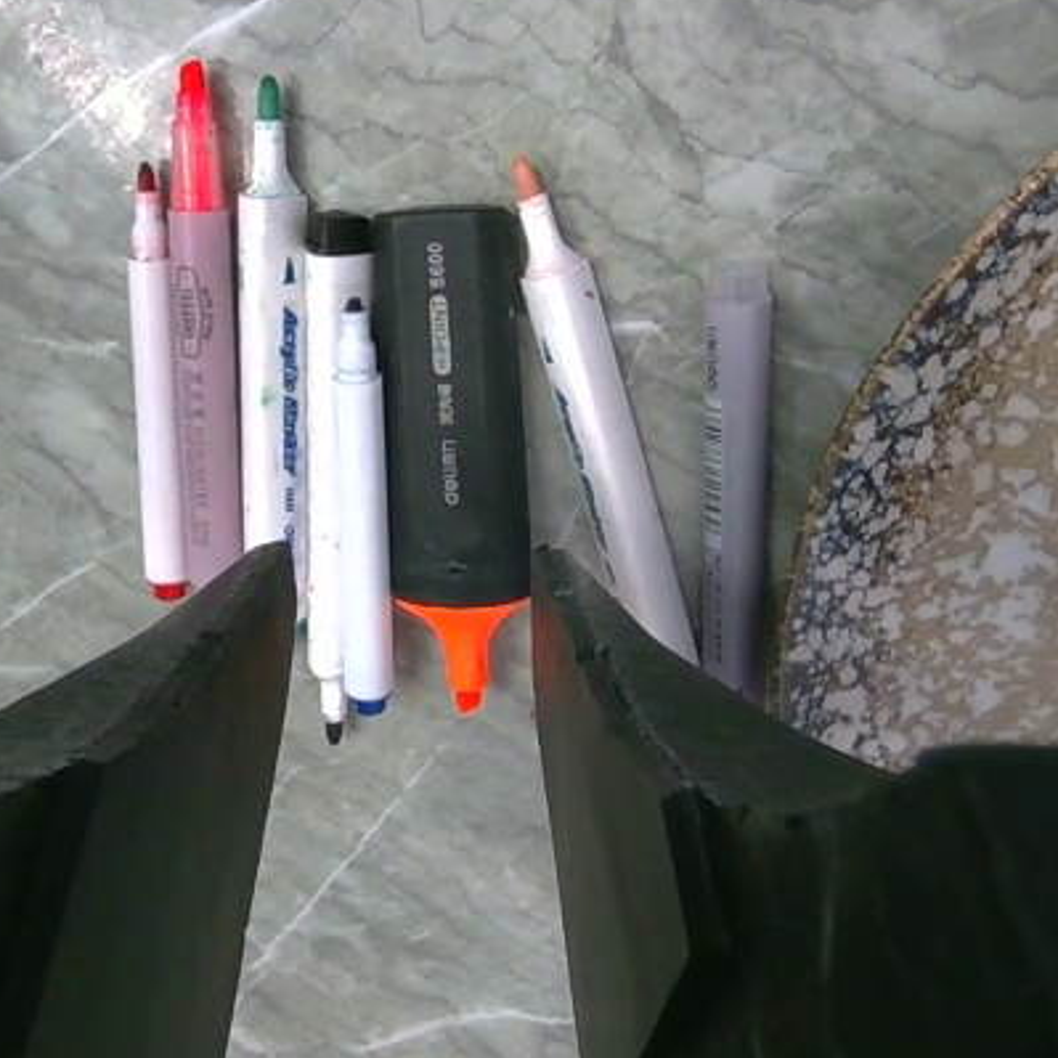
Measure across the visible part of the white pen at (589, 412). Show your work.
True span ≈ 1.2 cm
Opposite edges: (559, 421), (625, 402)
Span in pixels = √((625 - 559)² + (421 - 402)²) = 69 px
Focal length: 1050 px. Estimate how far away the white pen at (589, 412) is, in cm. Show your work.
Distance = focal length × true span / span in pixels = 1050 × 1.2 / 69 = 18.3 cm
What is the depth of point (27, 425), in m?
0.218
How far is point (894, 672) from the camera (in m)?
0.192
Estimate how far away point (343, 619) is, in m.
0.205
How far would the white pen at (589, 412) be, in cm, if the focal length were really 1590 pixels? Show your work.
Distance = focal length × true span / span in pixels = 1590 × 1.2 / 69 = 27.7 cm
